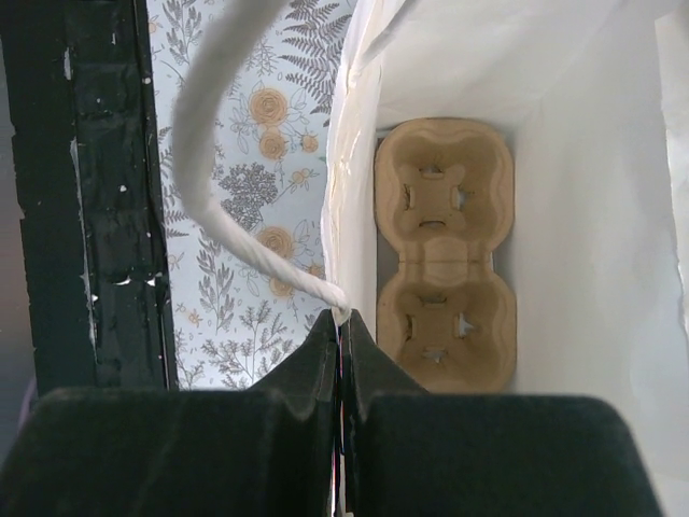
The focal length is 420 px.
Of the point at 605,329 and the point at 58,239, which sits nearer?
the point at 605,329

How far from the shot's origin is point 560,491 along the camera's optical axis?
0.03 m

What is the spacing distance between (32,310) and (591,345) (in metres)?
0.47

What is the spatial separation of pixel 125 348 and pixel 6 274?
0.429 feet

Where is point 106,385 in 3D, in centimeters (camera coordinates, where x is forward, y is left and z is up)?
(42.4, 24.2, -12.3)

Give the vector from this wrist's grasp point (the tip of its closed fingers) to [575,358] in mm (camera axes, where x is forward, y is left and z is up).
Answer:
(69, -121, -30)

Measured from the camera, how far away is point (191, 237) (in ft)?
1.43

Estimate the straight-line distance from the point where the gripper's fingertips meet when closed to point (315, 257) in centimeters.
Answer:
31.3

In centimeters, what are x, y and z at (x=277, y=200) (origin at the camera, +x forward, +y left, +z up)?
(45.1, 7.2, 6.6)

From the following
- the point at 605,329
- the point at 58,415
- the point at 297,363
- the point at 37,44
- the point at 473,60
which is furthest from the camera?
the point at 37,44

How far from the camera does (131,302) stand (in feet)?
1.41

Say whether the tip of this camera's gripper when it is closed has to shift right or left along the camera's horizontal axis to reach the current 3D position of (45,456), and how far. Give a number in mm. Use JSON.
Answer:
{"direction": "left", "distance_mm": 21}

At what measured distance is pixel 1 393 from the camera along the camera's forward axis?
406 millimetres

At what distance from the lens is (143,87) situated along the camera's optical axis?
1.398 feet

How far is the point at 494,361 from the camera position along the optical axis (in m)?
0.26

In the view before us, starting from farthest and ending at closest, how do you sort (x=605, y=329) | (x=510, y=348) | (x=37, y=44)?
(x=37, y=44)
(x=510, y=348)
(x=605, y=329)

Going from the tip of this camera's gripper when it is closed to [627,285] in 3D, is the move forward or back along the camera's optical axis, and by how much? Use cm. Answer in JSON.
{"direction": "forward", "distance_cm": 4.1}

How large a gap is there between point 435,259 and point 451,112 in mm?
94

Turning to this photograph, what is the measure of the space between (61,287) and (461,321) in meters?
0.38

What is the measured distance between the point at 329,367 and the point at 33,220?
44.0 cm

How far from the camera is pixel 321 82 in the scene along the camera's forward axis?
18.00 inches

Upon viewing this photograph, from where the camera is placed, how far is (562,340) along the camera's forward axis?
227 mm

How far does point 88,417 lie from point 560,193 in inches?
9.85

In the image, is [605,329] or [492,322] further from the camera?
[492,322]

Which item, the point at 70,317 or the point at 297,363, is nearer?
the point at 297,363

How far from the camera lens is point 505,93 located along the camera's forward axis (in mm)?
255

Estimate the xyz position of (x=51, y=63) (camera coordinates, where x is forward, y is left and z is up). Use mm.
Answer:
(409, 287, 196)
